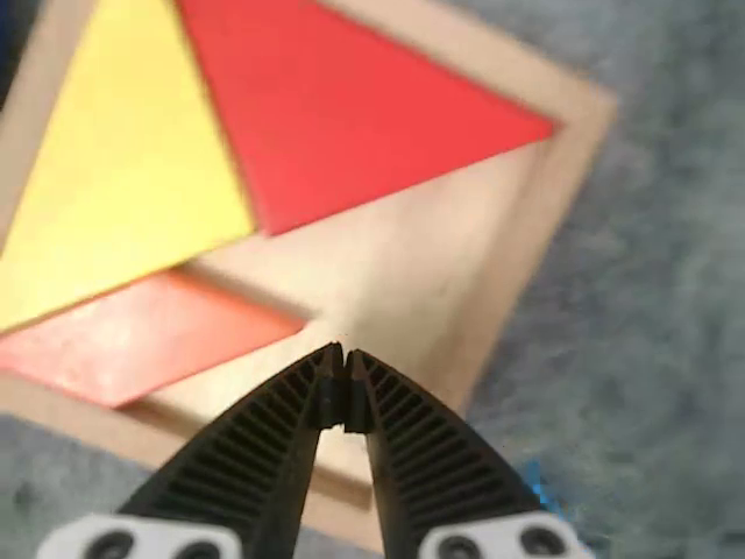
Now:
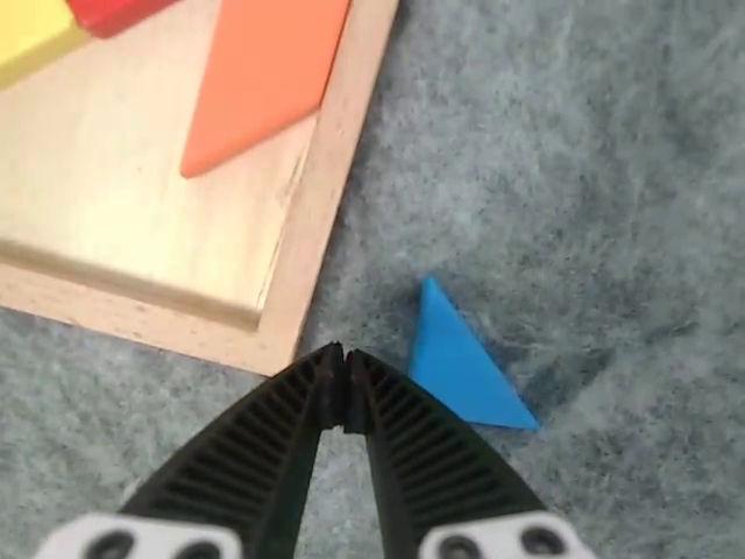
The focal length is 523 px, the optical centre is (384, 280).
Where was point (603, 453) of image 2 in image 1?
out of view
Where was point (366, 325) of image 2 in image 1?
hidden
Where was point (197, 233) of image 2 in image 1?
hidden
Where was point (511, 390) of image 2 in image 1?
out of view
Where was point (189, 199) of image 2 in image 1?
hidden
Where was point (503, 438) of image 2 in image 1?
out of view
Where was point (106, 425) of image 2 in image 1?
out of view
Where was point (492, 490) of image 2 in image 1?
on the gripper
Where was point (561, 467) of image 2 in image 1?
out of view
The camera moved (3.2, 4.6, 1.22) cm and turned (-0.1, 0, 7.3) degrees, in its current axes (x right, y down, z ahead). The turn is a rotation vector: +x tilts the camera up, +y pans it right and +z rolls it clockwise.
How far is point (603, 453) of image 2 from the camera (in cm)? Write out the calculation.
In image 1: out of view, so can't triangulate
Depth ≈ 14.1 cm
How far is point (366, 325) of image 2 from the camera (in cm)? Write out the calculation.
In image 1: hidden, so can't triangulate
Depth ≈ 13.3 cm
